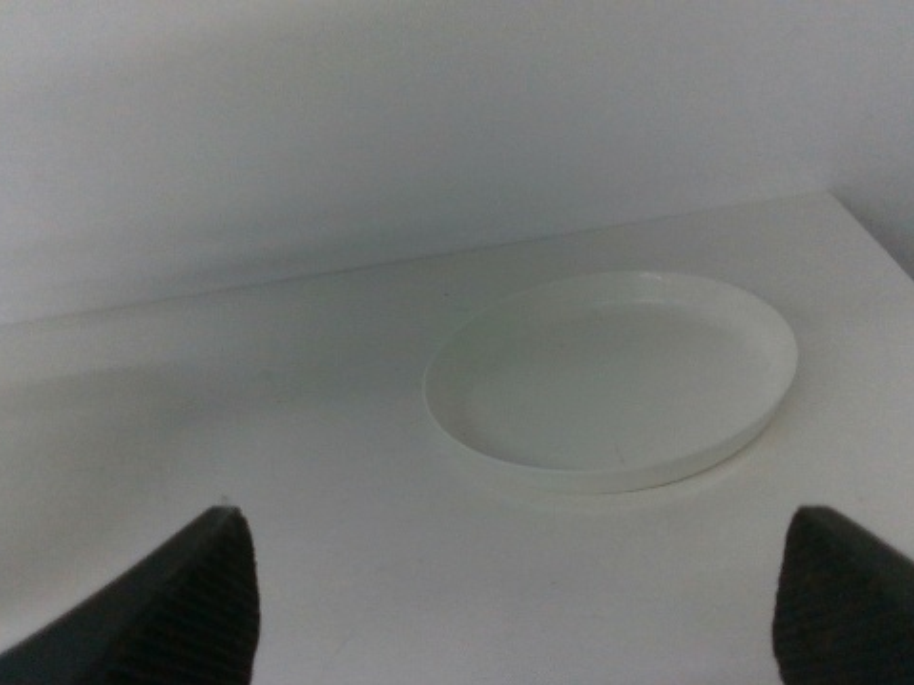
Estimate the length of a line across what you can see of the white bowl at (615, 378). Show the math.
Actual size ≈ 18.1 cm
Edge pixels: (432, 415), (799, 350)
Size in the image = sqrt((799 - 432)^2 + (415 - 350)^2) = 373 px
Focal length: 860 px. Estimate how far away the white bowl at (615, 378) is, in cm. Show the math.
Distance = focal length * actual size / size in the image = 860 * 18.1 / 373 = 41.7 cm
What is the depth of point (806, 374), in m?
0.42
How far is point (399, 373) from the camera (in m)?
0.50
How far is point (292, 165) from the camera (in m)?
0.60
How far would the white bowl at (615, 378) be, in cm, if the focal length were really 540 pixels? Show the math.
Distance = focal length * actual size / size in the image = 540 * 18.1 / 373 = 26.2 cm
